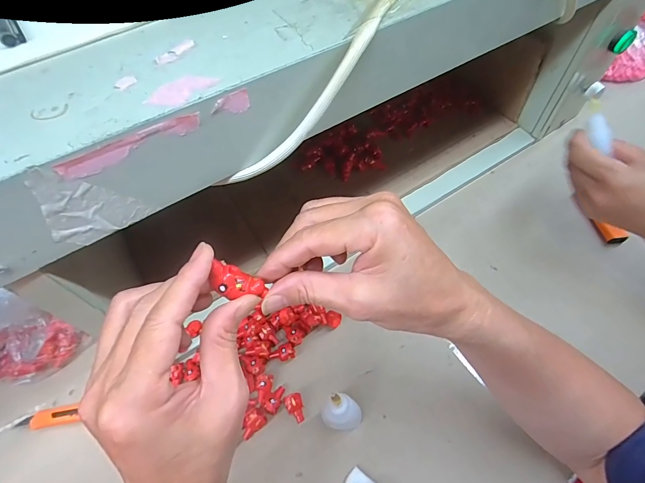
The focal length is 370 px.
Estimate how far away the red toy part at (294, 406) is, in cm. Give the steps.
Opposite edges: (290, 394), (300, 423)
Physical size ≈ 3.0 cm
Size in pixels = √((300 − 290)² + (423 − 394)²) = 31 px
Depth = focal length × physical size / size in pixels = 370 × 3.0 / 31 = 35.8 cm
